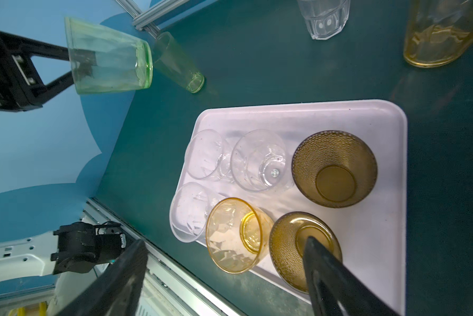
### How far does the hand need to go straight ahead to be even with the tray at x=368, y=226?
approximately 103 mm

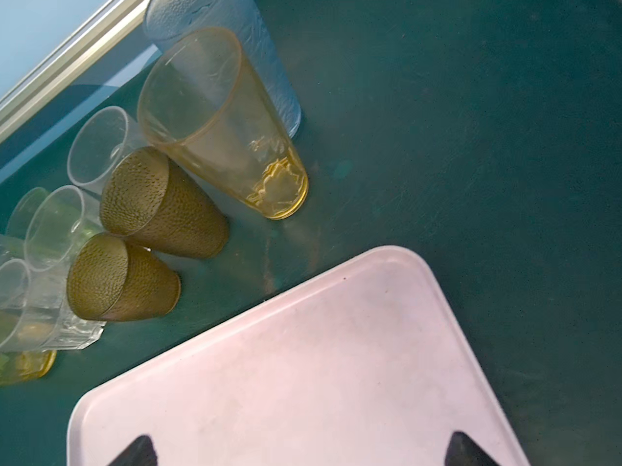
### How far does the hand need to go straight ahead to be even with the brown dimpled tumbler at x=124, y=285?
approximately 177 mm

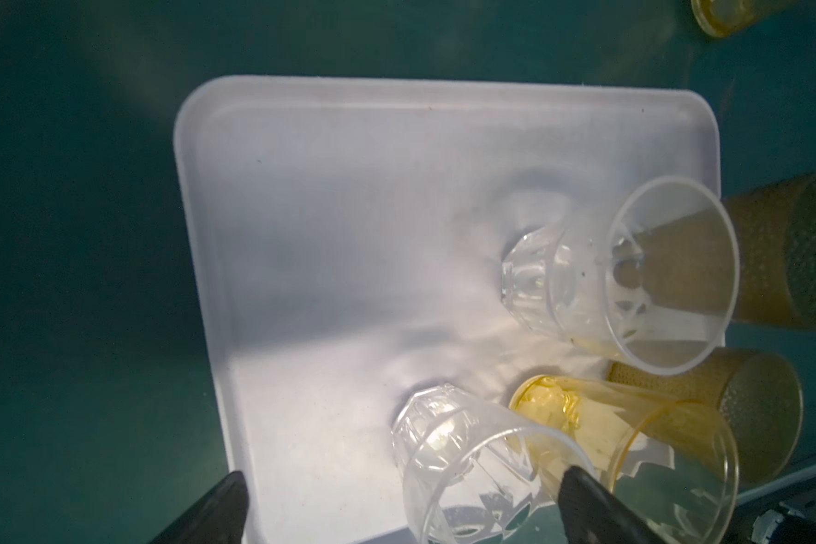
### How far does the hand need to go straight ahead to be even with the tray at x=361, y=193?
approximately 134 mm

